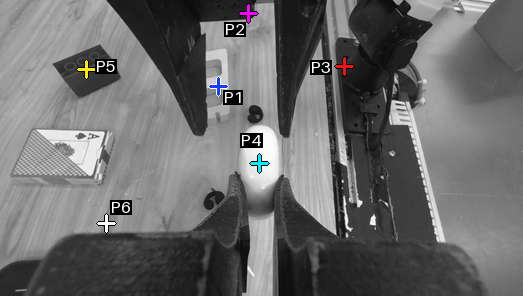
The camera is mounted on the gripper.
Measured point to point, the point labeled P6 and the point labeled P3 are 16 inches apart.
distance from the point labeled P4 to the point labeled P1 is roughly 11 inches
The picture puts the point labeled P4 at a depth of 5 inches.
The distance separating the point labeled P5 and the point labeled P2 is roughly 11 inches.
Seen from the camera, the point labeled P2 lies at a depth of 7 inches.
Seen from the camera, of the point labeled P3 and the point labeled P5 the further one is the point labeled P3.
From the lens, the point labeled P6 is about 12 inches away.
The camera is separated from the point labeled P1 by 15 inches.
